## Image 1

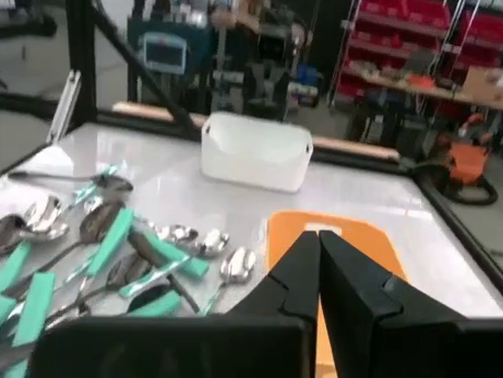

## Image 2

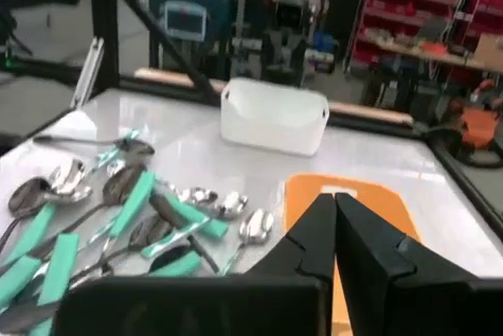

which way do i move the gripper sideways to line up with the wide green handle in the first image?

left

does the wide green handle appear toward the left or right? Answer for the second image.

left

